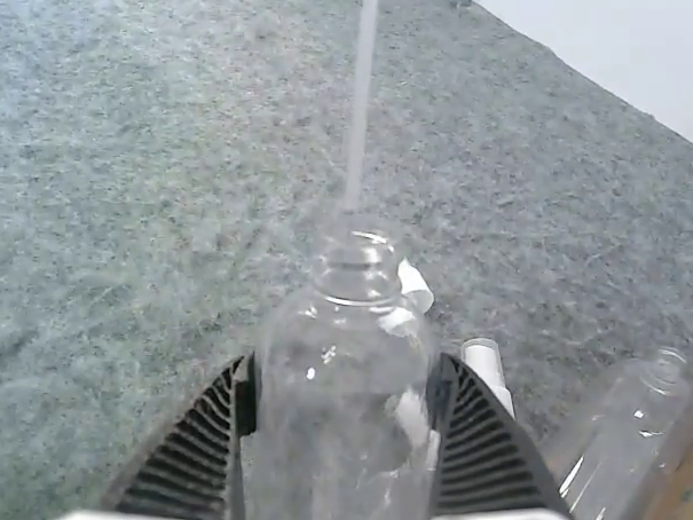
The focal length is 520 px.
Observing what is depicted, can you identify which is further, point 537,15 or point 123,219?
point 537,15

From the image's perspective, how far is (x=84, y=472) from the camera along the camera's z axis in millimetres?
197

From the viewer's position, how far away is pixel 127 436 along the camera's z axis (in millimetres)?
207

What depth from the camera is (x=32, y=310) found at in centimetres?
23.1

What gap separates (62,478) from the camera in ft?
0.637

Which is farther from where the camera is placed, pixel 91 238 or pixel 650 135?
pixel 650 135

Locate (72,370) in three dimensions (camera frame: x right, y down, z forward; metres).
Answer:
(-0.114, 0.046, 0.220)

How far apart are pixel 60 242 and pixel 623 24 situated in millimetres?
480

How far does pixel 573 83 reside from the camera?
1.512 ft

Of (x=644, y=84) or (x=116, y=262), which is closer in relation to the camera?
(x=116, y=262)

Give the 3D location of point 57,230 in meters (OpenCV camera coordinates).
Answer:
(-0.140, -0.014, 0.257)

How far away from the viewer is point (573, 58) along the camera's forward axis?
50.0 cm

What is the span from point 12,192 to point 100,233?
2.05 inches

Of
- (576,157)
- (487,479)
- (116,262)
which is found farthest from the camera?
(576,157)

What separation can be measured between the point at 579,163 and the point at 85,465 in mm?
371

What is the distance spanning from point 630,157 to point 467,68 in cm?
15.1

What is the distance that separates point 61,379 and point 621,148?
41.8cm

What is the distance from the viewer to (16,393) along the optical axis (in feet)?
0.690

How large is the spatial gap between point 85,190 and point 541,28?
44.3cm

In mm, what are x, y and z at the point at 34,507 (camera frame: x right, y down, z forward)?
(-111, 89, 187)

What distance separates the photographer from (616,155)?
0.408 metres

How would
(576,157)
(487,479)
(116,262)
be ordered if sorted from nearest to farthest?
(487,479)
(116,262)
(576,157)

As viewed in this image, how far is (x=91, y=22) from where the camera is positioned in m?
0.362
